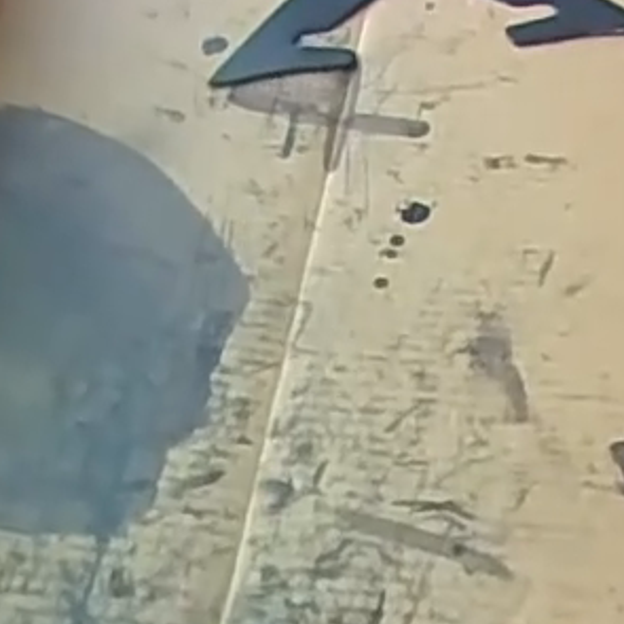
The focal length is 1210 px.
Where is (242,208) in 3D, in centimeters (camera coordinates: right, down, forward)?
(-3.8, -5.7, 66.7)

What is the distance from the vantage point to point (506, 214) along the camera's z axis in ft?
2.11

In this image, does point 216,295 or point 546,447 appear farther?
point 216,295

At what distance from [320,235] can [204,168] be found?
88 millimetres

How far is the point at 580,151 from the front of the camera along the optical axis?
26.28 inches

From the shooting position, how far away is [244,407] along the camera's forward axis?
58.4cm

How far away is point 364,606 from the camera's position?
517 mm

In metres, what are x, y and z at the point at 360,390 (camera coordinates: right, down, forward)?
(0.023, 0.037, 0.584)

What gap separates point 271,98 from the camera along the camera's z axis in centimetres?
72.6

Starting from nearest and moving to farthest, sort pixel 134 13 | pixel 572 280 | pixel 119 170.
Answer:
1. pixel 572 280
2. pixel 119 170
3. pixel 134 13

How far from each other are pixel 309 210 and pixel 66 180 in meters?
0.14

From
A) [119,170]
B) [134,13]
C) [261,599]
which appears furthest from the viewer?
[134,13]

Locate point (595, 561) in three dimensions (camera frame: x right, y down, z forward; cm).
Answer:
(11.9, 10.5, 51.4)

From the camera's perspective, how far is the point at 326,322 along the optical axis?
614 mm

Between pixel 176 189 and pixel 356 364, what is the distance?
6.30 inches

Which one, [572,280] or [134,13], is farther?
[134,13]

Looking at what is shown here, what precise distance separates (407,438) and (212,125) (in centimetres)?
24.8

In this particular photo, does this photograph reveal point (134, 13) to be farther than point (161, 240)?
Yes

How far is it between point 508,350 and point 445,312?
40 mm

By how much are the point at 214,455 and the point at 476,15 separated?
0.35m

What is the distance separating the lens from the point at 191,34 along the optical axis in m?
0.77

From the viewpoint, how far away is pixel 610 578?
50.9cm

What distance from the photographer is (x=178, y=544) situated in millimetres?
542
